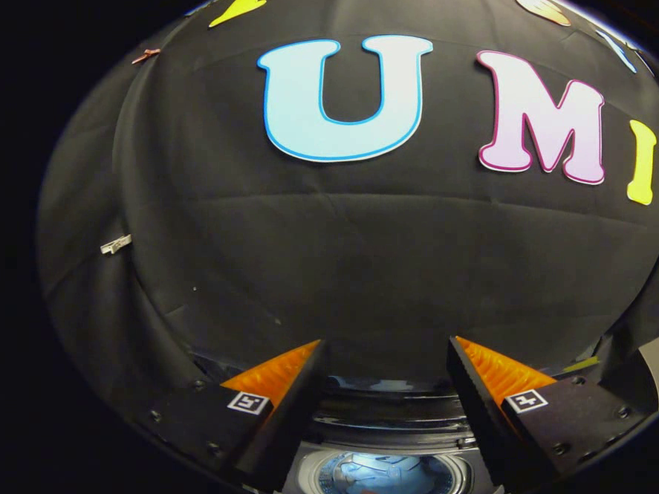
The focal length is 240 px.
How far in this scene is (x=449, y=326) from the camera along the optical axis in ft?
1.695

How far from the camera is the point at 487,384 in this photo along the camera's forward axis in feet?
0.241

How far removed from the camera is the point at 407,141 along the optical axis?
0.369 meters

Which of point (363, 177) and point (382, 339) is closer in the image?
point (363, 177)

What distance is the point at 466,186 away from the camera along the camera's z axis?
38.1 cm

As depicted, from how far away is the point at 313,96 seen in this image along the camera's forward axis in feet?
1.164

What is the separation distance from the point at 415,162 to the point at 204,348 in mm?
920

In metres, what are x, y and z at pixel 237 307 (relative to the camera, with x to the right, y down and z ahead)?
(-0.256, 0.181, 0.607)

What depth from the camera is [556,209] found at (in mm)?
345

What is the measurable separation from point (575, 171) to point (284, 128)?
0.612 meters

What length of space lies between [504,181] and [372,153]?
259mm

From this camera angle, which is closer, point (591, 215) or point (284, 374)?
point (284, 374)

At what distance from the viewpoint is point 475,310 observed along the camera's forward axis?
0.485 metres

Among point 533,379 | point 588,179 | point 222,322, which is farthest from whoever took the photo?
point 222,322

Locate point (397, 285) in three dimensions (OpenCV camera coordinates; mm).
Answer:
(142, 94, 494)

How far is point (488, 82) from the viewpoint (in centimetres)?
27.3

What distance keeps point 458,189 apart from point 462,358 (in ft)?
1.247

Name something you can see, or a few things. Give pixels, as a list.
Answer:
- washing machine [385, 447]
